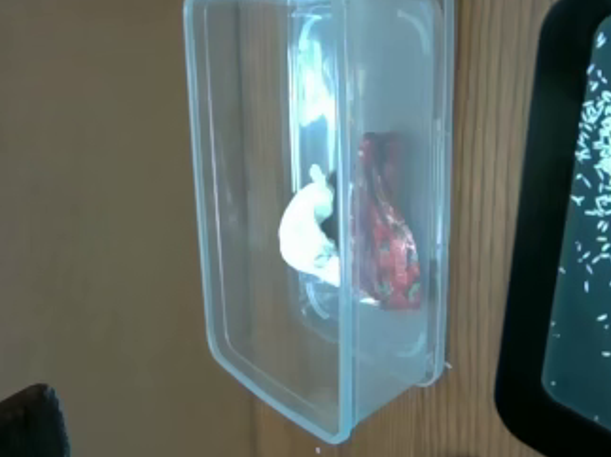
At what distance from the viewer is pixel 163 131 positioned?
0.599 m

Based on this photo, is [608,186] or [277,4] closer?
[608,186]

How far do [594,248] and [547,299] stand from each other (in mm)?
50

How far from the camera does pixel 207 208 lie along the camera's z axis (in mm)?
523

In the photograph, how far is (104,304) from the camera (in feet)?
1.984

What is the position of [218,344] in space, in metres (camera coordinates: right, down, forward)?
(-0.074, 0.101, 0.550)

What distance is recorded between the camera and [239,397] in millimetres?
738

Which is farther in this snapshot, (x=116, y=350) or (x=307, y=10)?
(x=116, y=350)

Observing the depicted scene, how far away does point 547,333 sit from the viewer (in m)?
0.396

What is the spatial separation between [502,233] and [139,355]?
0.398 metres

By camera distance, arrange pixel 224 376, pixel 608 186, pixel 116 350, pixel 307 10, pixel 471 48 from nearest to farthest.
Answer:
pixel 608 186 → pixel 471 48 → pixel 307 10 → pixel 116 350 → pixel 224 376

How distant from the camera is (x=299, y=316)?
58.5cm

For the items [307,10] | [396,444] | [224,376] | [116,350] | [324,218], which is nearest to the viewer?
[307,10]

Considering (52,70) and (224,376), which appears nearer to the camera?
(52,70)

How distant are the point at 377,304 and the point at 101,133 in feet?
0.990

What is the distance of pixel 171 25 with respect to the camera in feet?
1.893

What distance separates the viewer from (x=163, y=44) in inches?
22.74

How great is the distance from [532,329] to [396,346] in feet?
0.337

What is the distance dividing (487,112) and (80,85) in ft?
1.144

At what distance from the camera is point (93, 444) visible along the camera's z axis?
63.2 centimetres

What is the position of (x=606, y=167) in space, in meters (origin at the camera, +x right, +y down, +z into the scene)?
(0.174, -0.035, 0.339)

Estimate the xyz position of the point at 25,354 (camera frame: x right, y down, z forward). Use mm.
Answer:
(-246, 110, 568)

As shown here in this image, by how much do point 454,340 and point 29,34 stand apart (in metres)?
0.419
